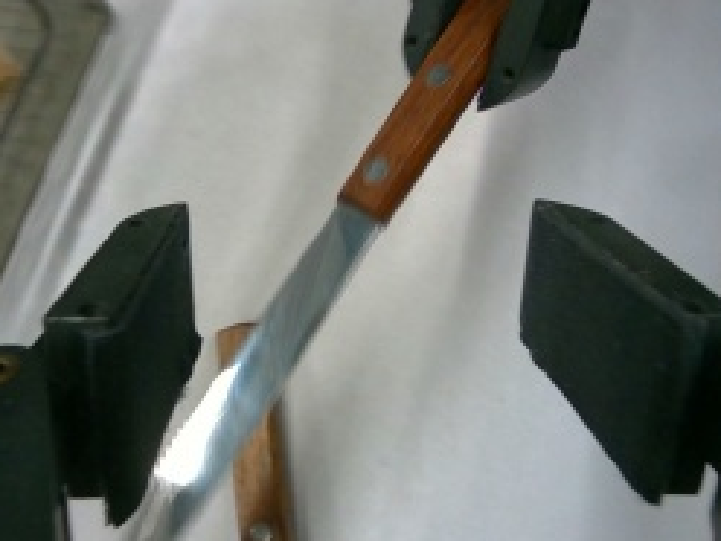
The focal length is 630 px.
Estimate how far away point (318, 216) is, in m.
0.221
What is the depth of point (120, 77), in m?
0.260
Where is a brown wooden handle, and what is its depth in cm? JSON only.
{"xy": [446, 82], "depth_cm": 14.6}
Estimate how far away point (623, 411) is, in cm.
7.5
